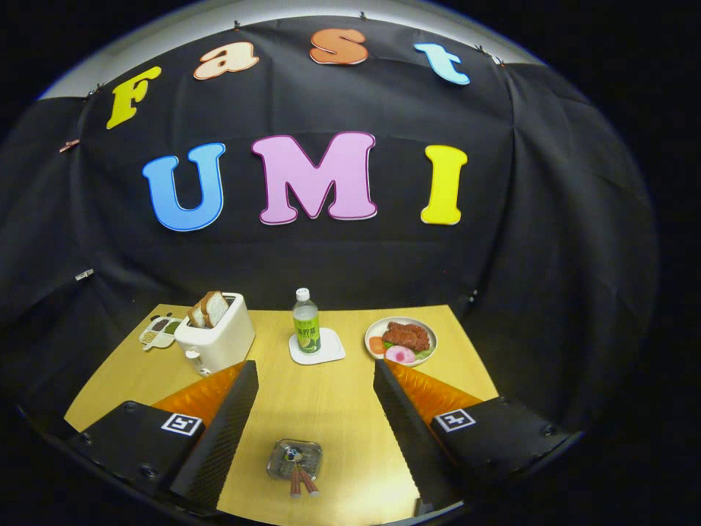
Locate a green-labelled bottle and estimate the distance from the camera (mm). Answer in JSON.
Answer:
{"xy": [306, 321], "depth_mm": 527}

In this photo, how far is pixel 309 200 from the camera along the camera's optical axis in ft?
2.189

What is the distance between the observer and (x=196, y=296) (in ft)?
2.654

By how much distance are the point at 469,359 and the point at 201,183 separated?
0.967m

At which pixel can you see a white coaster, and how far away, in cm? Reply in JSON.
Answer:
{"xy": [331, 347], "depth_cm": 61.3}

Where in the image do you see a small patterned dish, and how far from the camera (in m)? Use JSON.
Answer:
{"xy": [159, 332], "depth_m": 0.589}

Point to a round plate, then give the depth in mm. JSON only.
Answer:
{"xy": [375, 330], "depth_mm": 675}

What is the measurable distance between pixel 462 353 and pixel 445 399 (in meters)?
0.579

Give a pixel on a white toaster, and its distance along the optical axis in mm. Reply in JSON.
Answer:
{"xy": [216, 342], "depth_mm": 428}

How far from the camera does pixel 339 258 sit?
771mm

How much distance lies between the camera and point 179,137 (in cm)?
50.6

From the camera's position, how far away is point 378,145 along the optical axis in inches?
23.64

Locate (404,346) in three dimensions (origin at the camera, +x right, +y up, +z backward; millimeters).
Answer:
(150, -250, -589)

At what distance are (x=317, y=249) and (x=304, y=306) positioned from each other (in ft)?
0.888

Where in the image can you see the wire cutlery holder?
(295, 459)

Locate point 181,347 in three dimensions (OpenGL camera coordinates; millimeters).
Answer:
(-379, -221, -413)

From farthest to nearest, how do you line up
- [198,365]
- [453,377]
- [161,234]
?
[161,234] → [453,377] → [198,365]

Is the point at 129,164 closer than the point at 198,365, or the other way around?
the point at 198,365

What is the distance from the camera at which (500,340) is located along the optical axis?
2.595ft

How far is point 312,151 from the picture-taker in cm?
59.6

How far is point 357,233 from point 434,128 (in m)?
0.456

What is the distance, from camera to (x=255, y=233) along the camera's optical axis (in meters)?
0.703
